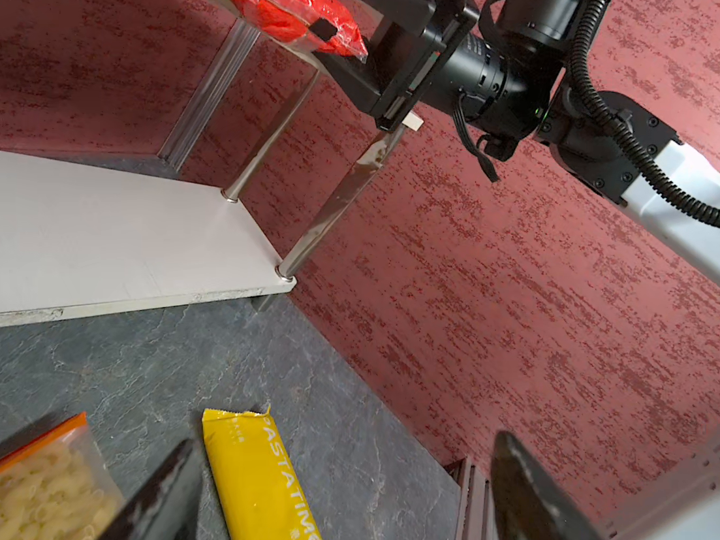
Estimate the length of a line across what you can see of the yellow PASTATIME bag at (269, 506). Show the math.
Real span ≈ 7.2 cm
Edge pixels: (227, 523), (303, 494)
Span in the image = √((303 − 227)² + (523 − 494)²) = 81 px
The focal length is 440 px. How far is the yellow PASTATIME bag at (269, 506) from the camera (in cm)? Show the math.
Depth = focal length × real span ÷ span in the image = 440 × 7.2 ÷ 81 = 39.1 cm
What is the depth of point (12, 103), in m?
0.549
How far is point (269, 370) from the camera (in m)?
0.575
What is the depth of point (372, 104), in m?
0.306
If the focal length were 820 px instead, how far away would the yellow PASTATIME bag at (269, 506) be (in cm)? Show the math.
Depth = focal length × real span ÷ span in the image = 820 × 7.2 ÷ 81 = 72.9 cm
